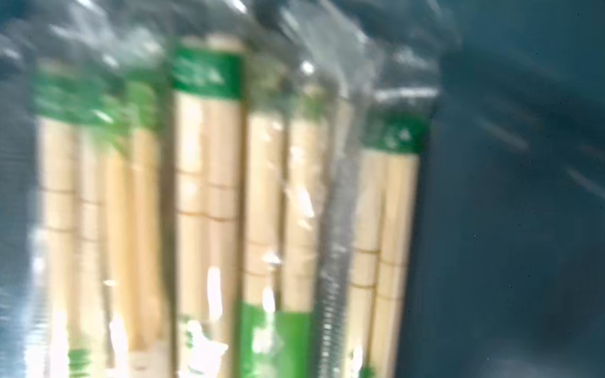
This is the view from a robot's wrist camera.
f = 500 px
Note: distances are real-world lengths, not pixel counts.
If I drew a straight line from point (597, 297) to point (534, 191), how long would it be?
2.0 centimeters
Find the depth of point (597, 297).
8.0 centimeters
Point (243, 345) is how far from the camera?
8.9 centimeters
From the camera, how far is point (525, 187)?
8.1 centimeters
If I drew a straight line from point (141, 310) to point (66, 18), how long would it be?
4.4 centimeters
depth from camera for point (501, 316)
8.5 centimeters
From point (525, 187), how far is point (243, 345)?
5.4 centimeters
